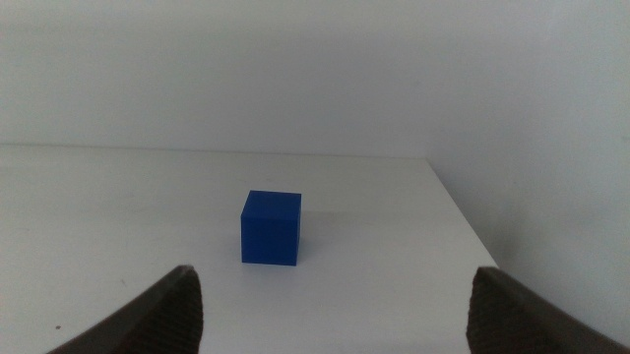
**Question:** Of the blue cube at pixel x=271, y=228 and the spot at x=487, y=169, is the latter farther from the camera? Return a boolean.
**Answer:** True

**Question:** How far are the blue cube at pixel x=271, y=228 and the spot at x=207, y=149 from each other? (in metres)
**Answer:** The vector from the blue cube at pixel x=271, y=228 to the spot at x=207, y=149 has a length of 0.301 metres.

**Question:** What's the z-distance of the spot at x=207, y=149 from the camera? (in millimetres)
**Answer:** The spot at x=207, y=149 is at a depth of 659 millimetres.

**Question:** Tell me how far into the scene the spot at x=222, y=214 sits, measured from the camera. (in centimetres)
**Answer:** The spot at x=222, y=214 sits 49.0 centimetres from the camera.

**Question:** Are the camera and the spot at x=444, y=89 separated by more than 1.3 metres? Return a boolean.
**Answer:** False

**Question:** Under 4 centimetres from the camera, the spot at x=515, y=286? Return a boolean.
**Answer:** False

